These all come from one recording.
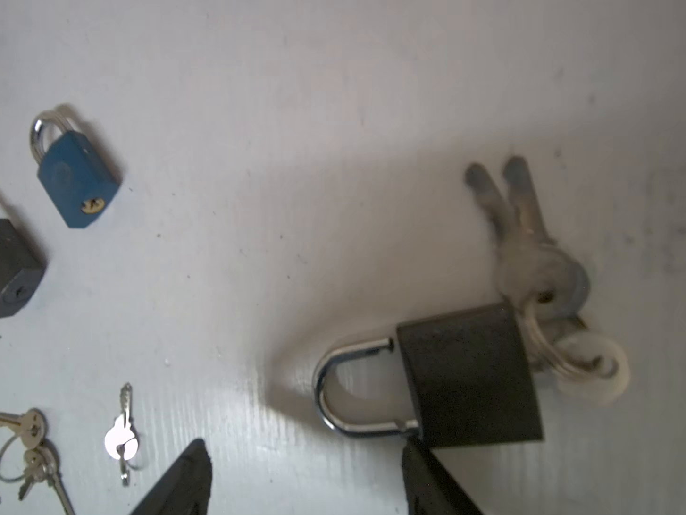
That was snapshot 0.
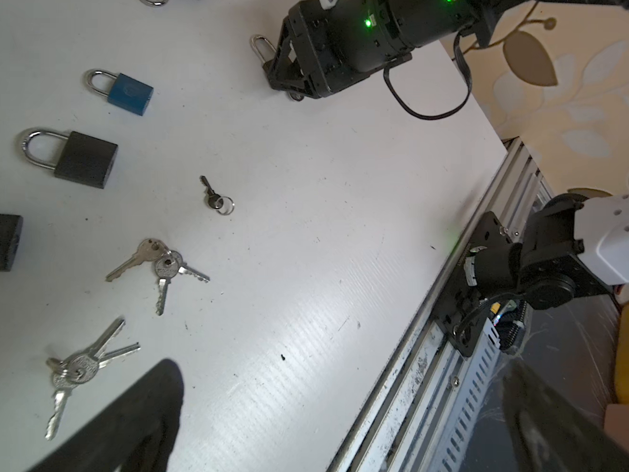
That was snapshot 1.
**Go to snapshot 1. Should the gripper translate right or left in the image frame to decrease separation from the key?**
Left.

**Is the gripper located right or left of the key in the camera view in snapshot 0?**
Left.

